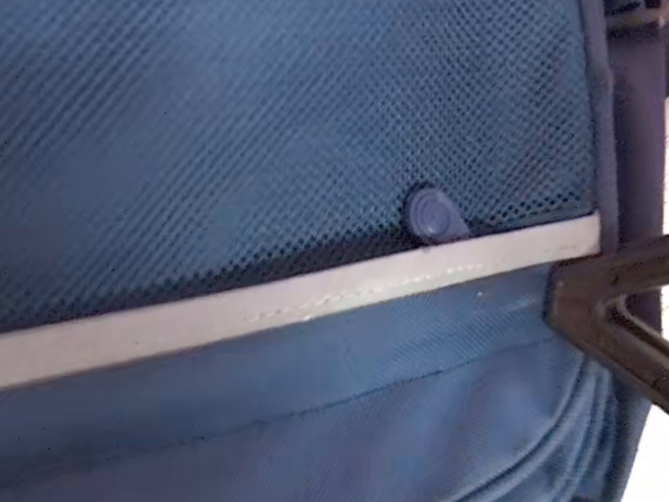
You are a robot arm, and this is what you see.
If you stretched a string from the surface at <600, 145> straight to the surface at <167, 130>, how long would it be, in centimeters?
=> 11.2 centimeters
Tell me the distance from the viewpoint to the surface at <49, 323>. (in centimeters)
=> 14.1 centimeters
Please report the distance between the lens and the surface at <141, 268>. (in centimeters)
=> 15.0 centimeters
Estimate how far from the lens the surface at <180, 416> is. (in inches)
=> 5.8 inches
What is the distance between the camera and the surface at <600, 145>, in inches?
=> 7.4 inches
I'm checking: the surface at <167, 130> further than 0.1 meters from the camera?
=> Yep
